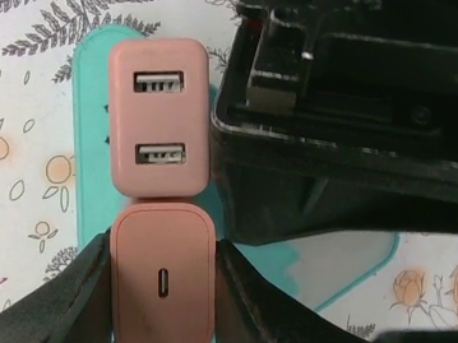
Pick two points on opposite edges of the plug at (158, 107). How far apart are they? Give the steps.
True size ≈ 3.9 cm
Opposite edges: (158, 40), (158, 197)
Size in pixels = 197 - 40 = 157 px
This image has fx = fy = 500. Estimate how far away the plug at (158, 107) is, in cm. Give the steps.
Depth = focal length × true size / size in pixels = 500 × 3.9 / 157 = 12.4 cm
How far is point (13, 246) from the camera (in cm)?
19.9
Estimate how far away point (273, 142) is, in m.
0.098
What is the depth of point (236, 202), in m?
0.146
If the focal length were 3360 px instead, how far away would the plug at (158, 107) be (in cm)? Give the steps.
Depth = focal length × true size / size in pixels = 3360 × 3.9 / 157 = 83.5 cm
